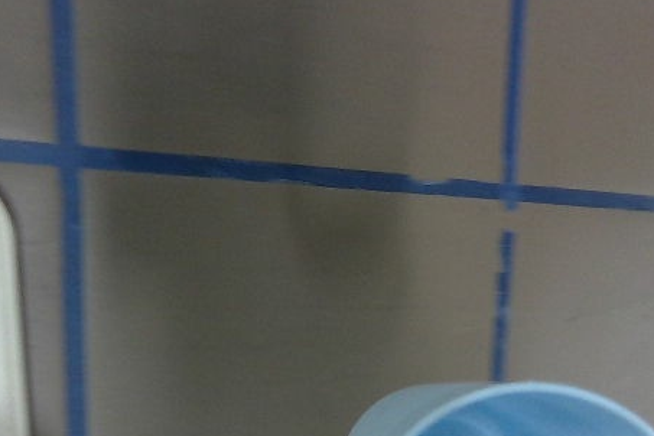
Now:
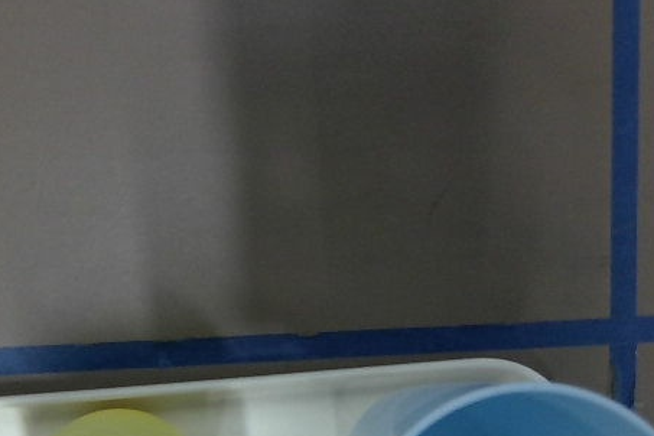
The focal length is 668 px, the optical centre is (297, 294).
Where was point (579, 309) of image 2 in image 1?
[40, 135]
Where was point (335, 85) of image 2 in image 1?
out of view
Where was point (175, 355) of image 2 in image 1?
out of view
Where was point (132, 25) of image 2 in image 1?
out of view
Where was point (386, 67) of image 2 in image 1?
out of view
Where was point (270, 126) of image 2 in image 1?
out of view
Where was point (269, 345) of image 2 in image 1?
out of view
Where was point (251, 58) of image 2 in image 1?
out of view
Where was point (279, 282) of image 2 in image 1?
out of view
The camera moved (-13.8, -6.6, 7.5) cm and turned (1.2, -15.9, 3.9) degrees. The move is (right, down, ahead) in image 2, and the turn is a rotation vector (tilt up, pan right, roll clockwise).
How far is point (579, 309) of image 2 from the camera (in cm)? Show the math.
Match in image 1: (40, 135)
Lens distortion: small
Without the rotation = (40, 135) rotated by (-1.2, 15.9, -3.9) degrees = (229, 170)
Shift in x = 229 - 579 = -350 px
Pixels from centre = 229 - 297 = -68 px
Depth = (focal length * move right - pixels from centre * move ahead) / shift = (668 * (-13.8) - (-68) * 7.5) / (-350) = (-9218.4 - (-510)) / (-350) = -8708.4 / (-350) = 24.9 cm
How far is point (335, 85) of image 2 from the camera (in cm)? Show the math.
Match in image 1: out of view, so can't triangulate
Estimated depth ≈ 23.1 cm
